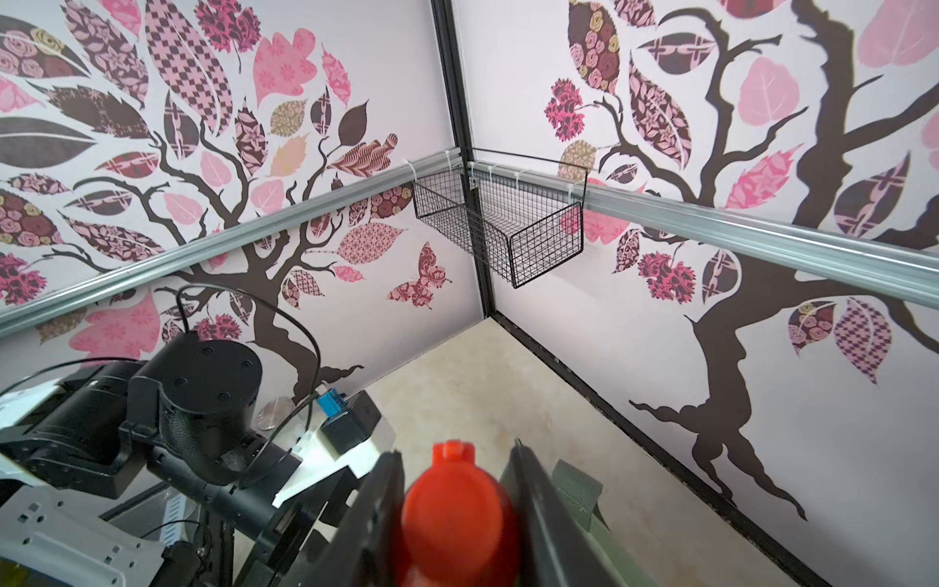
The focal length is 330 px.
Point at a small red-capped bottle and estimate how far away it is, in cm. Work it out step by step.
Position in the image: (458, 536)
Endpoints: (401, 513), (514, 513)
Span in the image = 514 - 401 = 113 px
Real span ≈ 2.5 cm
Depth = focal length * real span / span in the image = 330 * 2.5 / 113 = 7.3 cm
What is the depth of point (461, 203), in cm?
83.9
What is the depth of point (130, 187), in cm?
53.0
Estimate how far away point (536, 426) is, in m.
0.677
